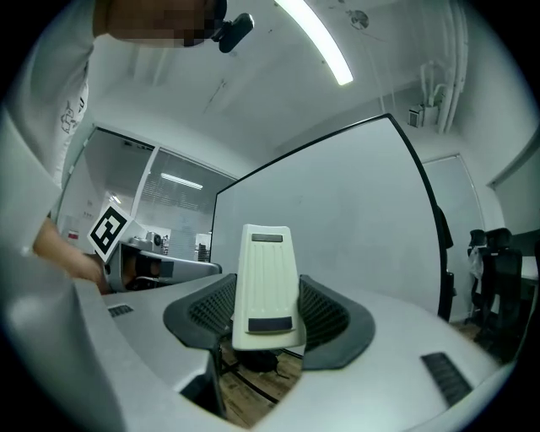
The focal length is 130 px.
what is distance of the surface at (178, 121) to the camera 1.38 m
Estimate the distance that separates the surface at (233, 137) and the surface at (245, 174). 0.77 m
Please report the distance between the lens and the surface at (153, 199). 1.13 m
